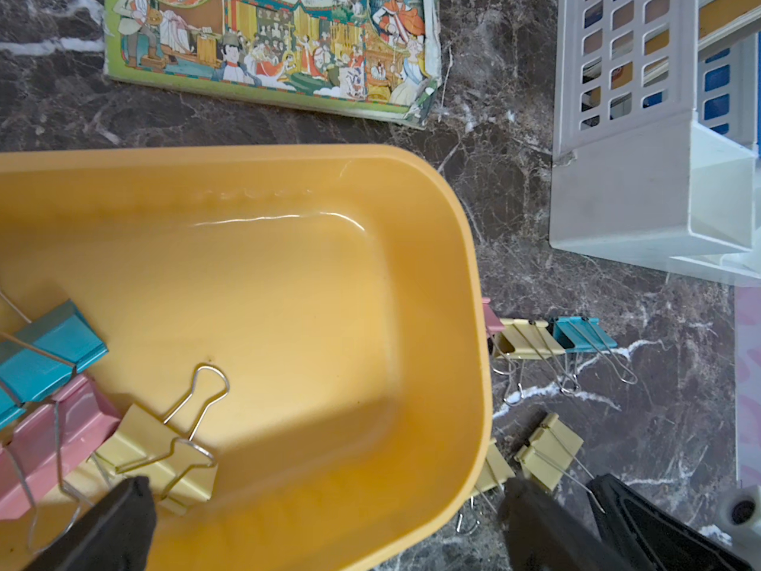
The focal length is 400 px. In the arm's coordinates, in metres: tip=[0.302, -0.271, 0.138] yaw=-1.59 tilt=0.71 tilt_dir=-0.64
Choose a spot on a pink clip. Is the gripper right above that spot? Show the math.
Pink clip: at (89, 417)
Where the gripper would land: (222, 401)
Gap right in the picture ~ -0.056 m
Gap up in the picture ~ 0.003 m
Picture right, in the arm's axes = (cos(yaw), sin(yaw)) = (cos(-1.59), sin(-1.59)) = (-0.019, -1.000)
Picture up, in the arm's axes = (-sin(yaw), cos(yaw)) = (1.000, -0.019)
Move = gap right * picture right + gap up * picture up = -0.056 * (-0.019, -1.000) + 0.003 * (1.000, -0.019) = (0.004, 0.056) m
Goal = tip + move = (0.302, -0.271) + (0.004, 0.056) = (0.306, -0.215) m
Distance to move = sqrt(0.004**2 + 0.056**2) = 0.056 m
Lined up (within 0.02 m)? 0.056 >= 0.02, so no
